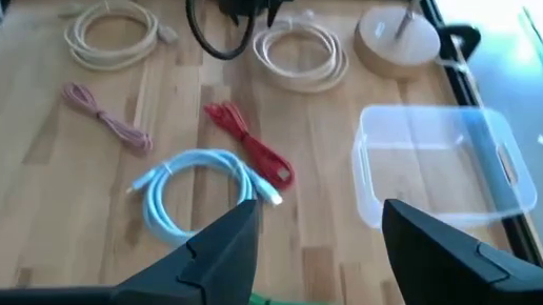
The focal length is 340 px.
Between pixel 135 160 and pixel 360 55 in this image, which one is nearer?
pixel 135 160

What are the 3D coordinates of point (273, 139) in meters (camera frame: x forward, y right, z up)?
(0.486, 0.003, 0.019)

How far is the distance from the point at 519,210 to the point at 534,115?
1.678 m

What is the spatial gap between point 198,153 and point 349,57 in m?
0.305

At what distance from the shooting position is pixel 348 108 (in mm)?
519

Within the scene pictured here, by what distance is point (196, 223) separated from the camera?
0.421 meters

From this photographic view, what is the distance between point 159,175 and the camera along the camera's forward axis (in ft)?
1.406

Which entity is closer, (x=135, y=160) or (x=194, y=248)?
(x=194, y=248)

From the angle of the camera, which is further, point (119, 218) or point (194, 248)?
point (119, 218)

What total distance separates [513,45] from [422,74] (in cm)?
184.5

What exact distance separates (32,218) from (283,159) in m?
0.306

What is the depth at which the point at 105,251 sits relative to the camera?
1.314 feet

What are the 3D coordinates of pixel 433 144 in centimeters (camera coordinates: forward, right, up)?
(49.3, 24.1, 1.2)

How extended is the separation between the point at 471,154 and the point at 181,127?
0.422 meters

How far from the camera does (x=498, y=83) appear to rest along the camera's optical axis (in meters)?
1.736

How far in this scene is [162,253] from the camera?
1.318 feet

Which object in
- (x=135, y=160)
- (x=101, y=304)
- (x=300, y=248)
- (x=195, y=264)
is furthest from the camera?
(x=135, y=160)

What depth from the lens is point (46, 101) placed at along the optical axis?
1.629 ft

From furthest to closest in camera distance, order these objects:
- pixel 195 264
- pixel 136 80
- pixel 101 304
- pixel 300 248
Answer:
pixel 136 80 → pixel 300 248 → pixel 195 264 → pixel 101 304

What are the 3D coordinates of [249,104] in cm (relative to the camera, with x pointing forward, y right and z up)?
(51.2, -3.1, 7.1)

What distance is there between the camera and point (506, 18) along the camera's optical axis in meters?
2.026

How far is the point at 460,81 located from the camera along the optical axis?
0.540 metres

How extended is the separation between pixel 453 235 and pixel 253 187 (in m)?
0.364
